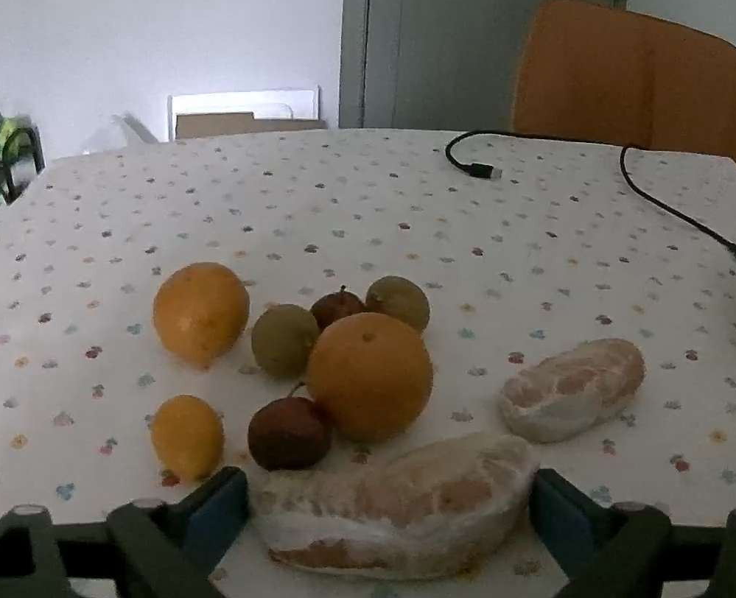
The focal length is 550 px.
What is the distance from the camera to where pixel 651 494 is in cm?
15.8

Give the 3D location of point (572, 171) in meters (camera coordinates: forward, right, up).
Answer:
(0.420, 0.165, 0.107)

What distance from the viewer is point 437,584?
0.14 meters

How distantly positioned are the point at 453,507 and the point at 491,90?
1661 mm

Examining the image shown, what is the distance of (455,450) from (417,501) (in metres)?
0.03

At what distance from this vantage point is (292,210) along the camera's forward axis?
0.33m

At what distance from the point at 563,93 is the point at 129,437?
2.050 ft

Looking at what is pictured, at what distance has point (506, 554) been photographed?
14.2 cm

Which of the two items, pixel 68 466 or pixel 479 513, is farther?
pixel 68 466

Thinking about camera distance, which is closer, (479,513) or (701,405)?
(479,513)

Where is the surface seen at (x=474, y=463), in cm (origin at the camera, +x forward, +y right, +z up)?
(15.1, 3.1, -4.7)

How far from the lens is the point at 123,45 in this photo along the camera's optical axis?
4.622 feet

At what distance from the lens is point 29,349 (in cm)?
21.1

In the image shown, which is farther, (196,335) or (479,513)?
(196,335)

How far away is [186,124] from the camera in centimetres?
152.0

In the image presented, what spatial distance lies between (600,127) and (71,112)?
5.048ft

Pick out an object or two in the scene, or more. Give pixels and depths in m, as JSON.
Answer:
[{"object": "desk", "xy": [29, 268], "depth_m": 0.270}]

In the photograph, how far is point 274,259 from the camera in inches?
10.91
